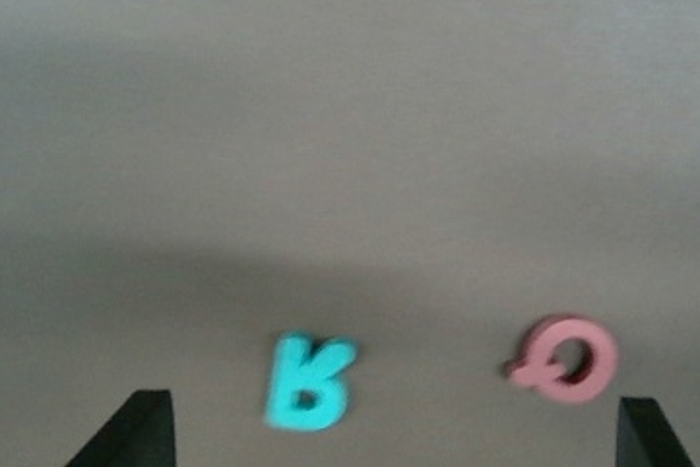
Which is nearer the left edge of the frame, the teal letter located at column 307, row 402 or the pink letter located at column 536, row 373? the teal letter
If the pink letter located at column 536, row 373 were nudged slightly to the right in the image, would the gap between it and the teal letter located at column 307, row 402 in the photo shrink? no
